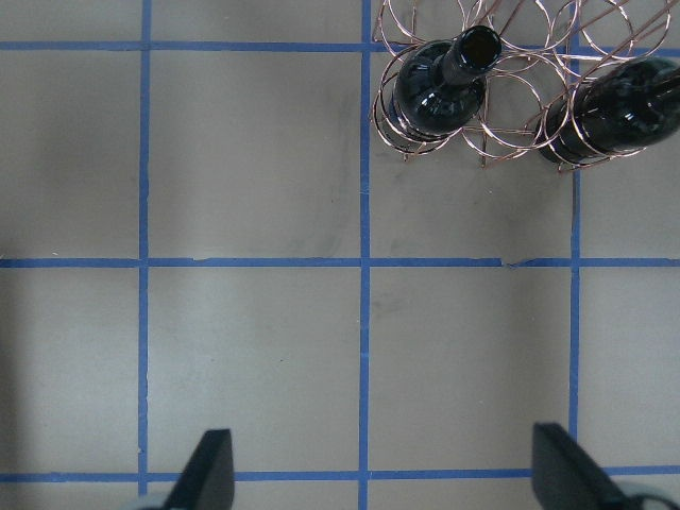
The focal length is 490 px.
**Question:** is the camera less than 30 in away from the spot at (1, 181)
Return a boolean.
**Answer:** True

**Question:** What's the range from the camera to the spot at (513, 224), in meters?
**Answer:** Around 0.548 m

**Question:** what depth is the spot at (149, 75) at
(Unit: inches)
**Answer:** Around 21.1 in

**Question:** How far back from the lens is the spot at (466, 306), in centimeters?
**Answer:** Around 54.9 cm

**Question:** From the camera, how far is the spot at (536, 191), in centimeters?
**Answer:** Around 54.8 cm

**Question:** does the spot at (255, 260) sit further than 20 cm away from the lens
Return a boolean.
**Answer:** True

